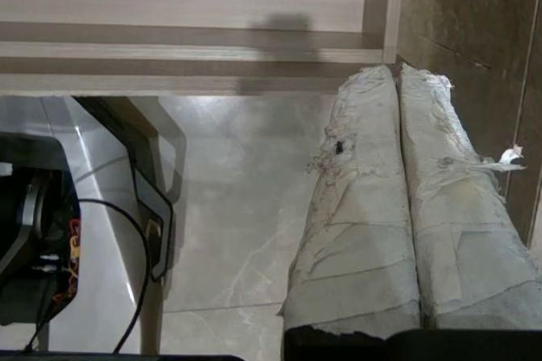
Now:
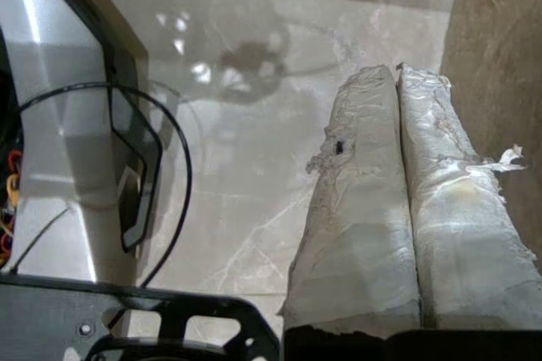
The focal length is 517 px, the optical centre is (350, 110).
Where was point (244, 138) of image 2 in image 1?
[236, 187]
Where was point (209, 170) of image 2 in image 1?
[211, 213]
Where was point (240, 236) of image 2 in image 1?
[241, 260]
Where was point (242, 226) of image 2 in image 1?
[242, 252]
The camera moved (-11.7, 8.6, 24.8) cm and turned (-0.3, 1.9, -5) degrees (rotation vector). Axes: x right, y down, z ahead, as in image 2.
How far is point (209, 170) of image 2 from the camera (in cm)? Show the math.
Match in image 1: (211, 213)
Lens distortion: small
Without the rotation = (211, 213) rotated by (0.3, -1.9, 5) degrees = (184, 198)
Shift in y = 198 - 170 = 28 px
Pixels from centre = 198 - 110 = 88 px
Depth = (focal length * move down - pixels from centre * move ahead) / shift = (517 * 8.6 - 88 * 24.8) / 28 = (4446.2 - 2182.4) / 28 = 2263.8 / 28 = 80.9 cm
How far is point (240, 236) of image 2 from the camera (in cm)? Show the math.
Match in image 1: (241, 260)
Lens distortion: small
Without the rotation = (241, 260) rotated by (0.3, -1.9, 5) degrees = (210, 247)
Shift in x = 210 - 240 = -30 px
Pixels from centre = 210 - 350 = -140 px
Depth = (focal length * move right - pixels from centre * move ahead) / shift = (517 * (-11.7) - (-140) * 24.8) / (-30) = (-6048.9 - (-3472)) / (-30) = -2576.9 / (-30) = 85.9 cm
